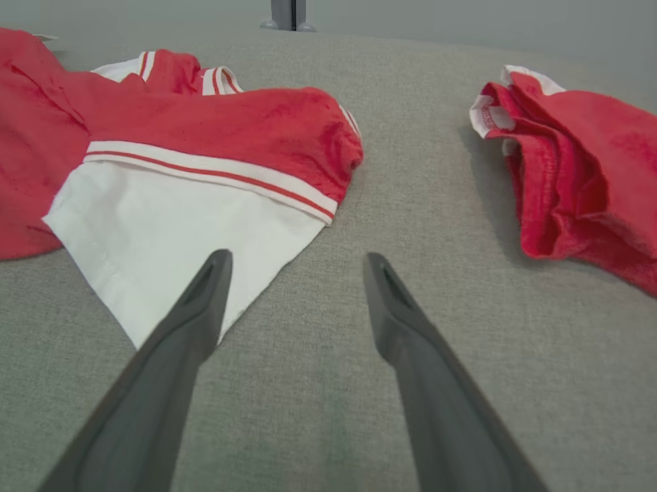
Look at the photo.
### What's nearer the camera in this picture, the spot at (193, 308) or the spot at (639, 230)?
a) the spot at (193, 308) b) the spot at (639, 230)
a

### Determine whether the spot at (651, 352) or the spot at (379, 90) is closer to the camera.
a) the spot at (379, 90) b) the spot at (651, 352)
b

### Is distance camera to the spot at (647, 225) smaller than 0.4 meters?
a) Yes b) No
a

